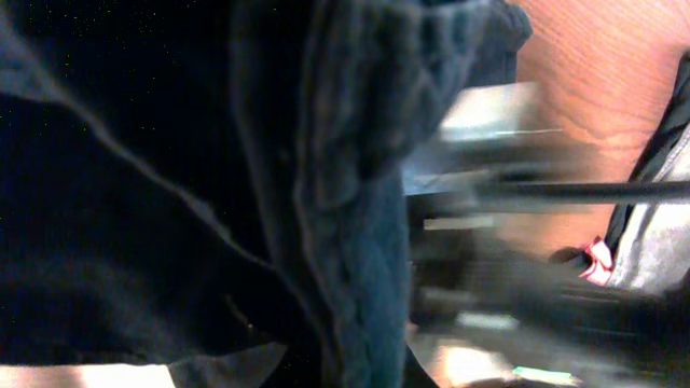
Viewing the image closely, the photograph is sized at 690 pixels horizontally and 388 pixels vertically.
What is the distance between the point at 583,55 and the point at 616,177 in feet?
0.73

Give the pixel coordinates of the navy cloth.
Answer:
(356,216)

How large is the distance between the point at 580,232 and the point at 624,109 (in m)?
0.18

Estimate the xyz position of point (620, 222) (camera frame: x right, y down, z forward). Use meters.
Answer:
(0.435, 0.045, 0.552)

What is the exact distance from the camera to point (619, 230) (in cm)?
55.4

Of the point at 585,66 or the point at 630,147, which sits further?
the point at 630,147

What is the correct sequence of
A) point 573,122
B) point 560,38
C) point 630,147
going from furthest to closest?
1. point 630,147
2. point 573,122
3. point 560,38

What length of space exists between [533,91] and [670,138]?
31.1 centimetres

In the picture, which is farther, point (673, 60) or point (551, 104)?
point (673, 60)

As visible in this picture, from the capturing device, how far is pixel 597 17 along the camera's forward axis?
378mm

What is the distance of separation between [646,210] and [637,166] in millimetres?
80

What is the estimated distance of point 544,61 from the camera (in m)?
0.36

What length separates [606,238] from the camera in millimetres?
555

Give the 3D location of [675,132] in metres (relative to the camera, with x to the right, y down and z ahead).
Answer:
(0.476, -0.091, 0.504)

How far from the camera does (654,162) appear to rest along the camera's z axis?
20.61 inches

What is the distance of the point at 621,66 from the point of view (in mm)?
428

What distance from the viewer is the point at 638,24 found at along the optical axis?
416mm

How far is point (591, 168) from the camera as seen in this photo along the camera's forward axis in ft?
1.55
